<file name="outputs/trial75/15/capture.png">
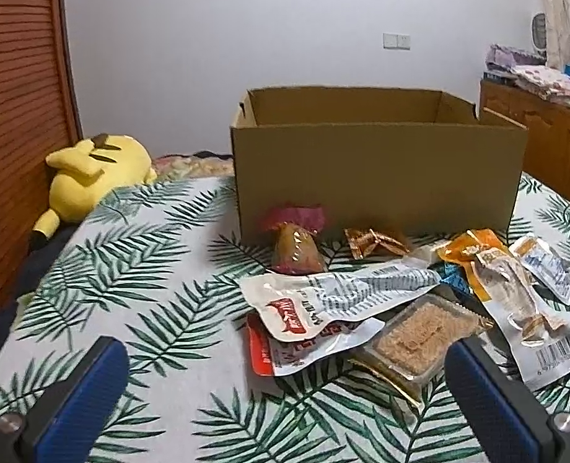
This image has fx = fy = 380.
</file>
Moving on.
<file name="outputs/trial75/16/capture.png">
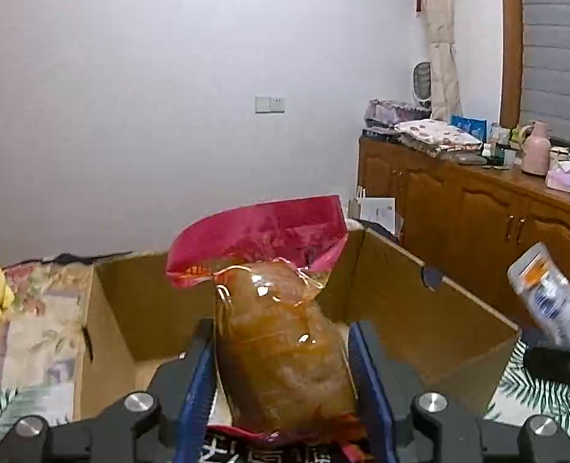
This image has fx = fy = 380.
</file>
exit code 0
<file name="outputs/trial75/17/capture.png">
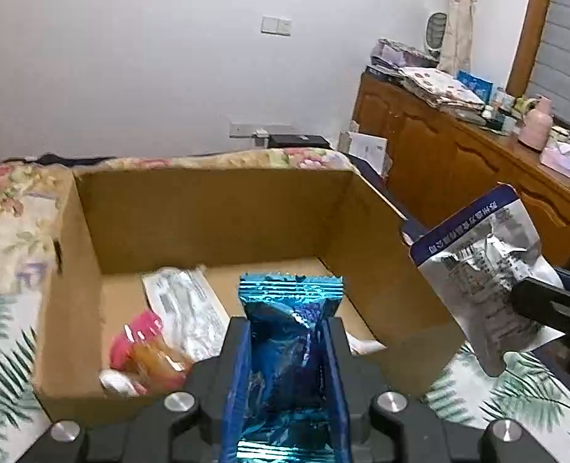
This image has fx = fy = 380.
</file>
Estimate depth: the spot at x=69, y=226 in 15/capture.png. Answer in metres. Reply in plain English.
Relative to the camera, the spot at x=69, y=226 in 15/capture.png sits at a depth of 0.908 meters.
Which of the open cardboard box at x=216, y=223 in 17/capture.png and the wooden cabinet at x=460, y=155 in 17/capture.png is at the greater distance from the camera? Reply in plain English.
Between the open cardboard box at x=216, y=223 in 17/capture.png and the wooden cabinet at x=460, y=155 in 17/capture.png, the greater distance from the camera belongs to the wooden cabinet.
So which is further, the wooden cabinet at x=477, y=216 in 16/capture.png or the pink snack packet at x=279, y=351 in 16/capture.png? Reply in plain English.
As for the wooden cabinet at x=477, y=216 in 16/capture.png and the pink snack packet at x=279, y=351 in 16/capture.png, the farther away is the wooden cabinet.
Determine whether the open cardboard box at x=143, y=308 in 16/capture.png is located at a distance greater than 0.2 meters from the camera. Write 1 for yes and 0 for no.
1
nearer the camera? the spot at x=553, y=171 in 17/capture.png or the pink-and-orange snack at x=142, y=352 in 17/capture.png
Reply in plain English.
Between the spot at x=553, y=171 in 17/capture.png and the pink-and-orange snack at x=142, y=352 in 17/capture.png, the one that comes first in depth is the pink-and-orange snack at x=142, y=352 in 17/capture.png.
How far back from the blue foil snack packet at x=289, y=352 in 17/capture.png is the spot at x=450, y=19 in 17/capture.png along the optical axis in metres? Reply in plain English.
Seen from the camera, the spot at x=450, y=19 in 17/capture.png lies further off than the blue foil snack packet at x=289, y=352 in 17/capture.png by about 1.588 meters.
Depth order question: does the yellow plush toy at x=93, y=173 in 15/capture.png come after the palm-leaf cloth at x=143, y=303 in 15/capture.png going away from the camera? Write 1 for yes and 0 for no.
1
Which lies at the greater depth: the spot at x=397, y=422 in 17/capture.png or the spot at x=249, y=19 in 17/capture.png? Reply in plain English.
From the camera's viewpoint, the farther of the spot at x=397, y=422 in 17/capture.png and the spot at x=249, y=19 in 17/capture.png is the spot at x=249, y=19 in 17/capture.png.
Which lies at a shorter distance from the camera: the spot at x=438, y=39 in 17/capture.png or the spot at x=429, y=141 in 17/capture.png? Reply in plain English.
Depth-wise, of the spot at x=438, y=39 in 17/capture.png and the spot at x=429, y=141 in 17/capture.png, the nearer is the spot at x=429, y=141 in 17/capture.png.
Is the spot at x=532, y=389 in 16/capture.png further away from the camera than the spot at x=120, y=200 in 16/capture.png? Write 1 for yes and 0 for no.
0
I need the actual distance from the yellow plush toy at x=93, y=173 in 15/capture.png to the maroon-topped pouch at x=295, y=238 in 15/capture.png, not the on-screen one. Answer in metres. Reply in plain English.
Measured in 3D, the distance from the yellow plush toy at x=93, y=173 in 15/capture.png to the maroon-topped pouch at x=295, y=238 in 15/capture.png is 0.783 meters.
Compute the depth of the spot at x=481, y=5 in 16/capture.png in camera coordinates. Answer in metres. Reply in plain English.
The distance between the lens and the spot at x=481, y=5 in 16/capture.png is 1.632 meters.
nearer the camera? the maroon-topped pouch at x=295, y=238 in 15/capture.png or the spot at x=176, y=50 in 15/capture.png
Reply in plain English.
In the comparison between the maroon-topped pouch at x=295, y=238 in 15/capture.png and the spot at x=176, y=50 in 15/capture.png, the closer to the camera is the maroon-topped pouch at x=295, y=238 in 15/capture.png.
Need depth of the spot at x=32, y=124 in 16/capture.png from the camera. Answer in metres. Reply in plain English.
The spot at x=32, y=124 in 16/capture.png sits 1.511 meters from the camera.
